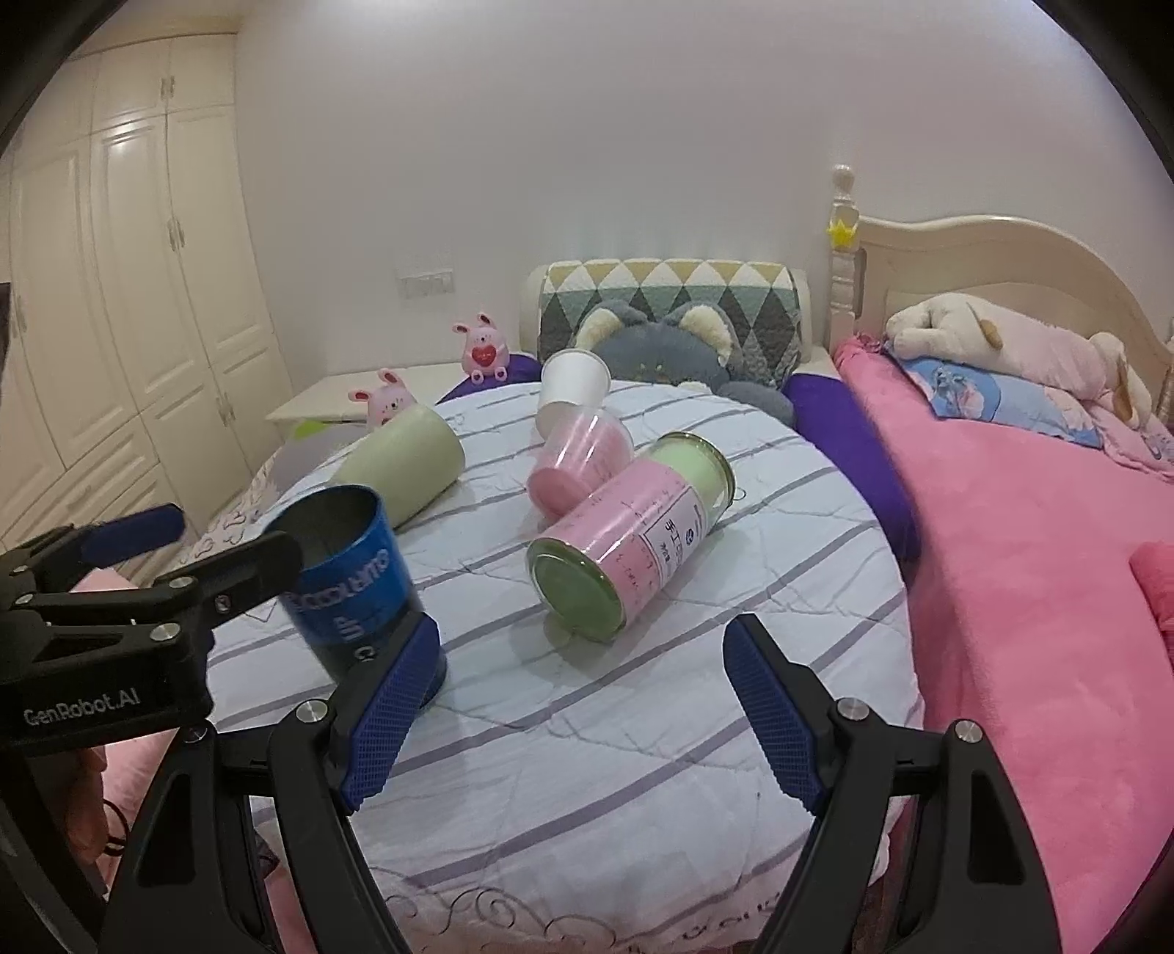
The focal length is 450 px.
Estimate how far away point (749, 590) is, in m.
0.25
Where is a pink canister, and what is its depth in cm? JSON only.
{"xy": [596, 568], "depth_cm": 20.3}
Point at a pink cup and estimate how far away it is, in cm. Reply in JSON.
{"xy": [588, 445], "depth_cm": 30.6}
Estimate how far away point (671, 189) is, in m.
0.95
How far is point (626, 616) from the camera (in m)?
0.21
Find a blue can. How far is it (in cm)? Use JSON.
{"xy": [356, 591], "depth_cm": 16.0}
